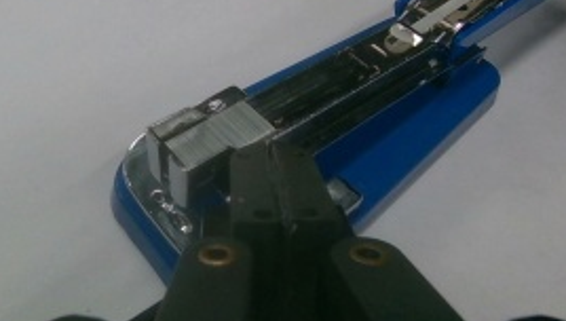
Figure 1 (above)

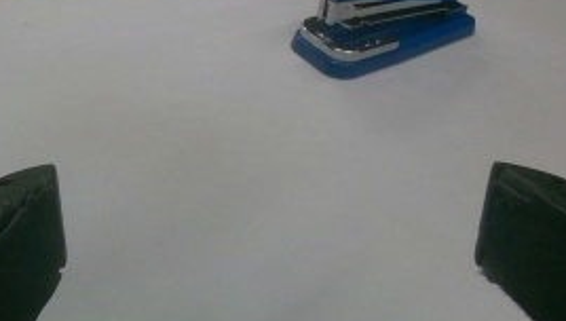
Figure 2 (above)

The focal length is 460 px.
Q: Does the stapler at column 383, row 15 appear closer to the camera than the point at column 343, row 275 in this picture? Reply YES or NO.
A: NO
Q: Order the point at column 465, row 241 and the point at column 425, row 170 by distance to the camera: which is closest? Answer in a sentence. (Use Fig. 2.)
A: It looks like the point at column 465, row 241 is nearer.
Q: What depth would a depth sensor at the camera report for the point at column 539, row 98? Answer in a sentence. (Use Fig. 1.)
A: It's 18.0 centimetres away.
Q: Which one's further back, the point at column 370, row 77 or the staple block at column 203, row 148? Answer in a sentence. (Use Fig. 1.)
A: It would be the point at column 370, row 77.
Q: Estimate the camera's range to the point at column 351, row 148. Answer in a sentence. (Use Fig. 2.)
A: The camera is 24.4 centimetres from the point at column 351, row 148.
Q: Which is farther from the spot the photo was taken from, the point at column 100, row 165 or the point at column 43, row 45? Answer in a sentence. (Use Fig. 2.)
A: I think the point at column 43, row 45.
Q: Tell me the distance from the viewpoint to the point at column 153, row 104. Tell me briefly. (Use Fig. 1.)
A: 15.4 centimetres.
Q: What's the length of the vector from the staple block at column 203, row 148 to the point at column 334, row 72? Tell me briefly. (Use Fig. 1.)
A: Straight line: 5.5 centimetres.
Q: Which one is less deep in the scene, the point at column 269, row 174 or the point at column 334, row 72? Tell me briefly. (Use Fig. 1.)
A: Looks like the point at column 269, row 174.
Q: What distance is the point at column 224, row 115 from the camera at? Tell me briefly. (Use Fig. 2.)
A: About 25.4 centimetres.
